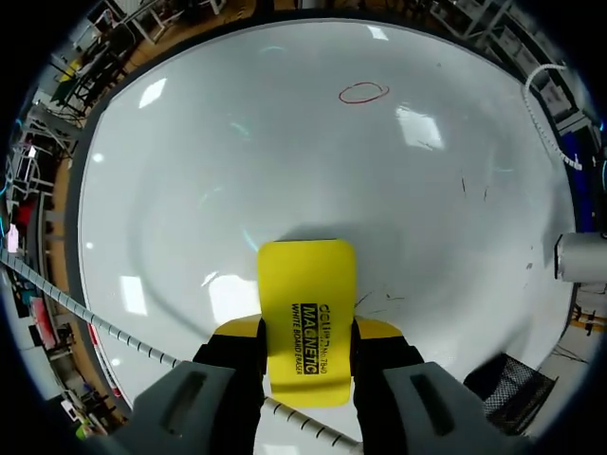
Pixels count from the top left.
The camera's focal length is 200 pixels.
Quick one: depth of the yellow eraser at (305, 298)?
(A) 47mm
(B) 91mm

B

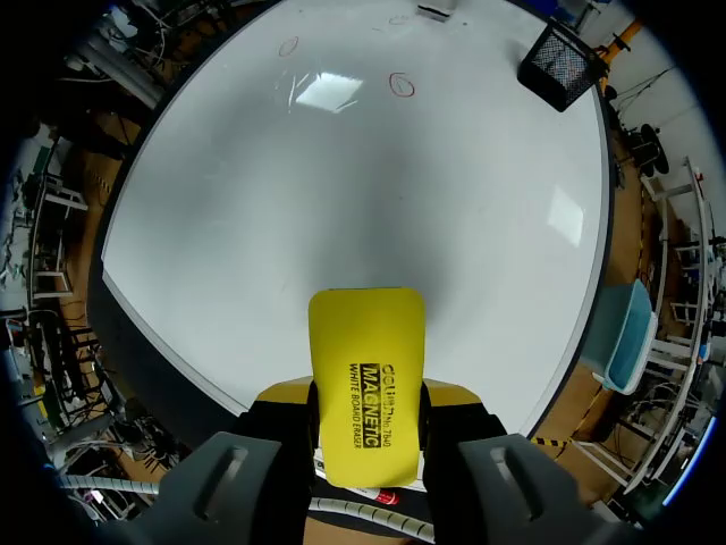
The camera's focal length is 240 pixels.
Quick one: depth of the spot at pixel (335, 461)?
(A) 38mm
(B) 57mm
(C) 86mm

C

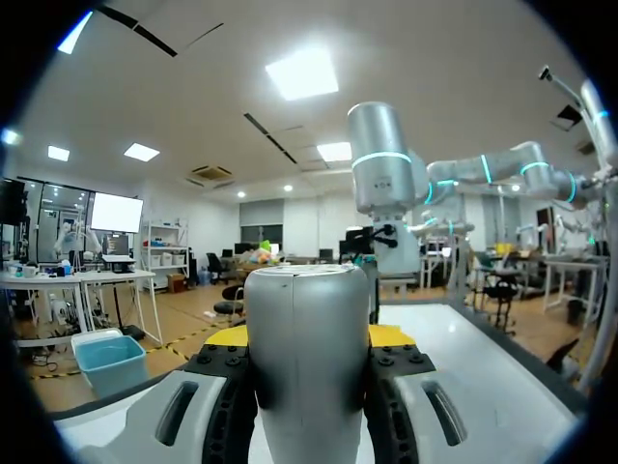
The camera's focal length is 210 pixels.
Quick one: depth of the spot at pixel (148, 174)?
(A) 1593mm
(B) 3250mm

B

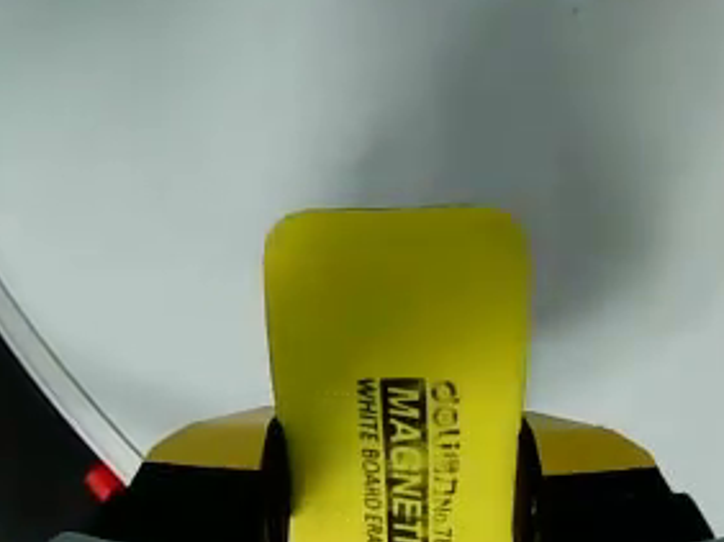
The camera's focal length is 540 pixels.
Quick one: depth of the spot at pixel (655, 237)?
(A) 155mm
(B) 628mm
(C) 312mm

A

